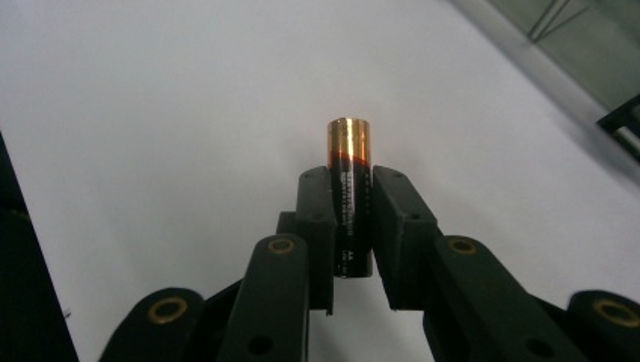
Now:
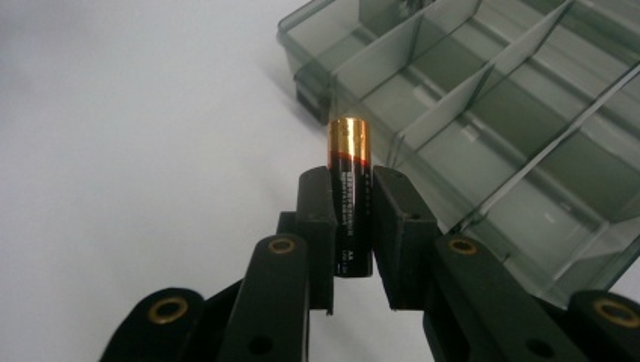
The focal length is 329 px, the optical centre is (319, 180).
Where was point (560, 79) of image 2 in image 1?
out of view
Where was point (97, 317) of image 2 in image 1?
[172, 177]
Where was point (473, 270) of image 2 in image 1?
on the gripper
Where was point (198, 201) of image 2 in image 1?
[290, 62]
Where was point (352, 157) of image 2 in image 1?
moved
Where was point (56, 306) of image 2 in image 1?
[126, 163]
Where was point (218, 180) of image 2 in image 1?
[313, 41]
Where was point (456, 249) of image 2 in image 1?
on the gripper
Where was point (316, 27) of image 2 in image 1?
out of view
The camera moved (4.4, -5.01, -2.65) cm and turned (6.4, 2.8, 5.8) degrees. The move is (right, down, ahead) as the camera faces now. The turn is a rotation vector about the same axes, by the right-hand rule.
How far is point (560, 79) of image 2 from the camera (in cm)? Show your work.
Match in image 1: out of view, so can't triangulate
Depth ≈ 20.4 cm
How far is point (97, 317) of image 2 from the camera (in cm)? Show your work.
Match in image 1: (172, 177)
Lens distortion: small
Without the rotation = (172, 177) rotated by (-6.4, -2.8, -5.8) degrees = (153, 230)
Shift in y = 230 - 317 = -87 px
Pixels from centre = 230 - 180 = 50 px
Depth = (focal length · move down - pixels from centre · move ahead) / shift = (329 · (-5.01) - 50 · (-2.65)) / (-87) = (-1648.29 - (-132.5)) / (-87) = -1515.79 / (-87) = 17.4 cm
